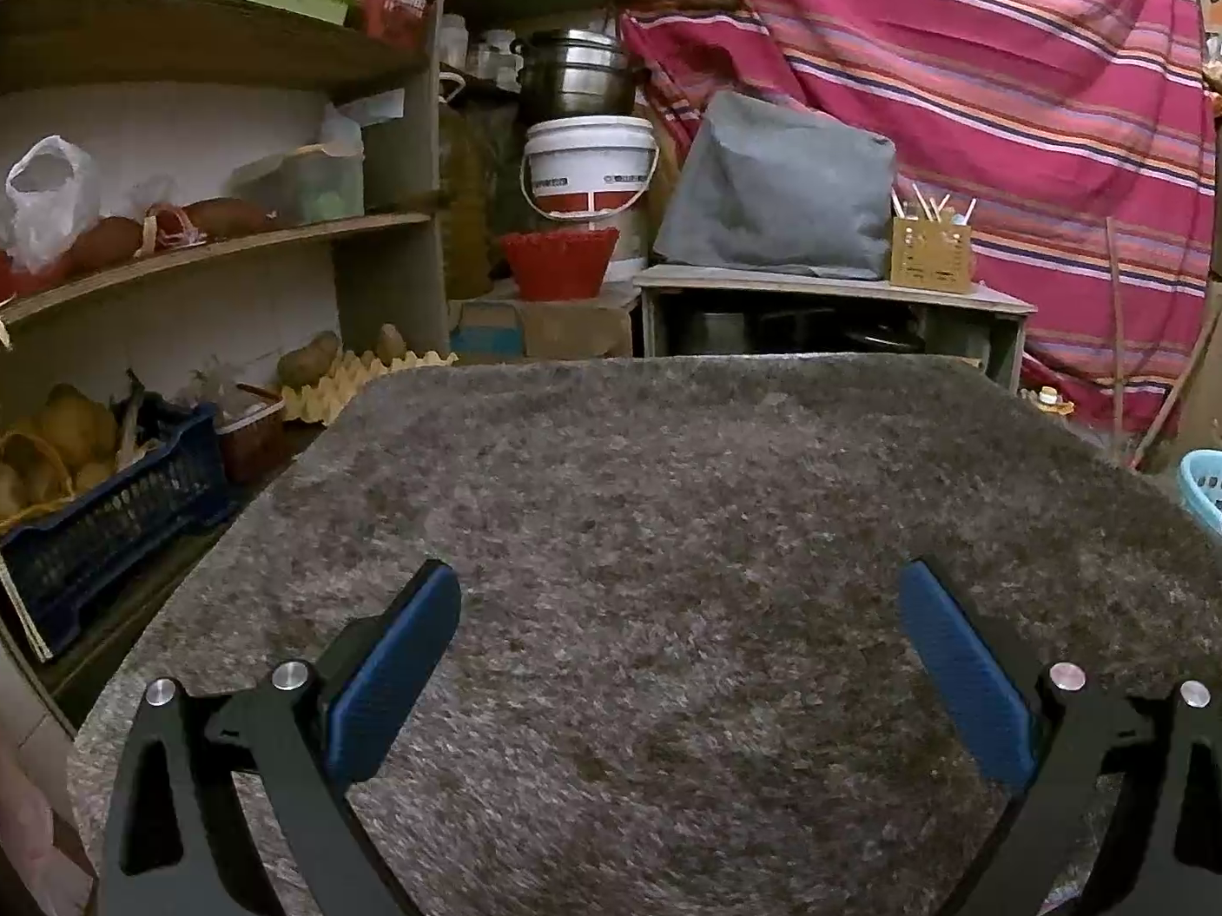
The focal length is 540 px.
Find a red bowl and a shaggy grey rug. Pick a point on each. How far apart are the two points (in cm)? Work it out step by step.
Red bowl: at (563, 262), depth: about 92.8 cm
Shaggy grey rug: at (678, 756), depth: about 17.1 cm
Gap across the image: about 45.2 cm
Depth gap = 92.8 - 17.1 = 75.7 cm
Distance = sqrt(gap across the image^2 + depth gap^2) = sqrt(45.2^2 + 75.7^2) = 88.2 cm
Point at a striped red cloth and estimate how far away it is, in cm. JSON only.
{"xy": [1007, 19], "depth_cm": 89.6}
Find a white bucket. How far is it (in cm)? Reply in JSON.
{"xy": [587, 168], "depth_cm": 104.8}
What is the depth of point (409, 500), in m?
0.341
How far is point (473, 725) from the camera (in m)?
0.180
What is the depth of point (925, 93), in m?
1.058
